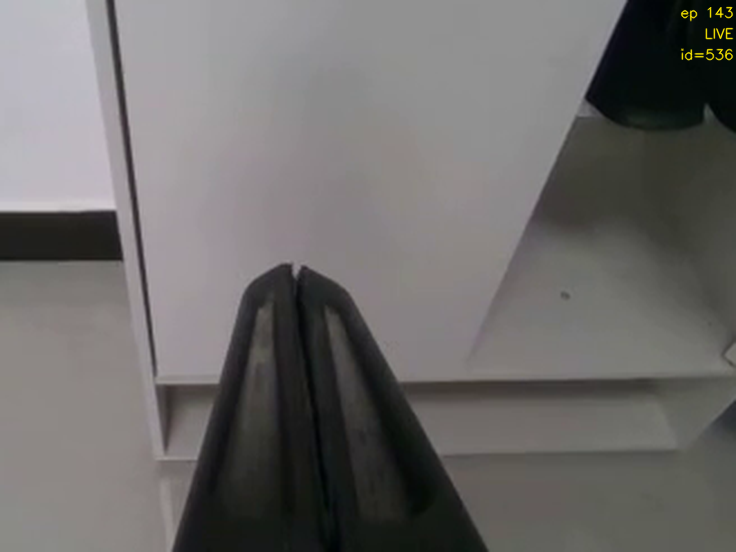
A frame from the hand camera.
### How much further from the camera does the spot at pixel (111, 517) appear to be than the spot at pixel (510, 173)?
13.3 cm

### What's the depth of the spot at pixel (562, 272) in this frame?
57.3 cm

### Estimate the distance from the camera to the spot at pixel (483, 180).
37.2 cm

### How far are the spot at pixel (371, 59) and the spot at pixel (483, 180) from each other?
9.1 cm

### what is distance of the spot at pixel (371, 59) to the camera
31.3 cm

